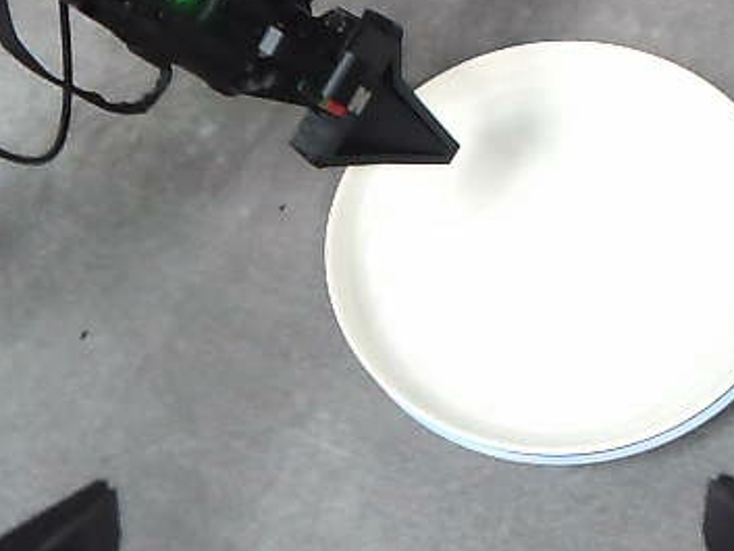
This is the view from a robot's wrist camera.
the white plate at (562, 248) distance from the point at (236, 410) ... 171 millimeters
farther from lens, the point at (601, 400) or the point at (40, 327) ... the point at (40, 327)
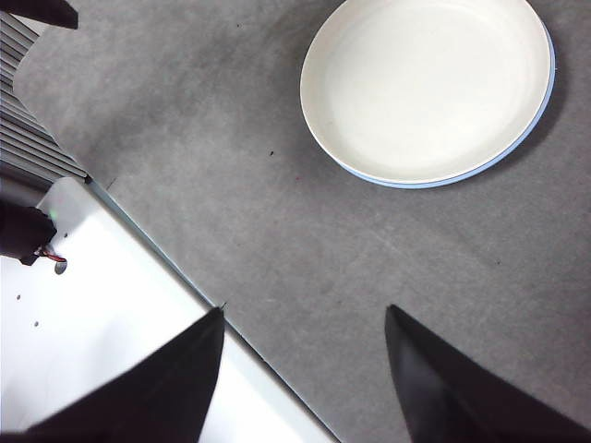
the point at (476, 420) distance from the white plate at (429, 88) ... 345 millimeters
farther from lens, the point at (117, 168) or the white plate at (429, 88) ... the point at (117, 168)
